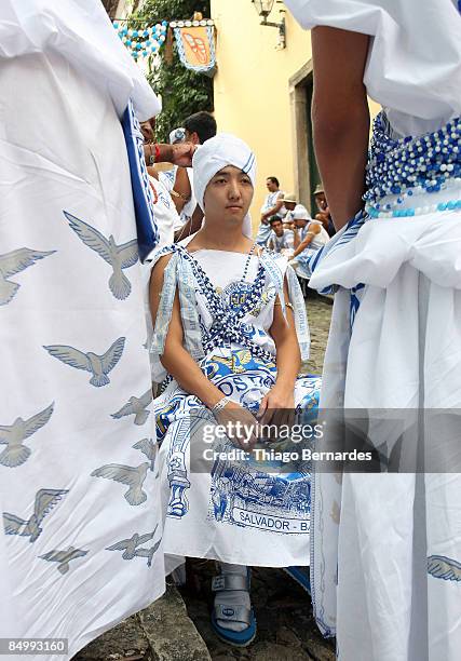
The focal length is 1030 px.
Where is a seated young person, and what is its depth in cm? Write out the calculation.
Pixel: (228, 380)
Edge pixels: (219, 138), (236, 644)
Span in pixels = sqrt((236 - 219)^2 + (644 - 138)^2) = 506 px
True span: about 129.2 cm
Distance from the camera = focal length * true span / span in pixels = 1030 * 129.2 / 506 = 263.0 cm
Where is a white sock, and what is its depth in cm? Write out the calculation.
Pixel: (233, 596)
Edge pixels: (233, 565), (233, 630)
Span in pixels = 630 - 565 = 65 px
True span: about 15.4 cm
Distance from the camera = focal length * true span / span in pixels = 1030 * 15.4 / 65 = 244.0 cm
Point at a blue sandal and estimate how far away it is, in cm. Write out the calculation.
Pixel: (233, 611)
Edge pixels: (227, 574), (238, 646)
Span in pixels = sqrt((238 - 227)^2 + (646 - 574)^2) = 73 px
True span: about 17.3 cm
Distance from the camera = focal length * true span / span in pixels = 1030 * 17.3 / 73 = 244.1 cm
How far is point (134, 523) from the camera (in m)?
1.987
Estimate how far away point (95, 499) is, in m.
1.922
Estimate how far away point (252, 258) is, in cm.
277.0
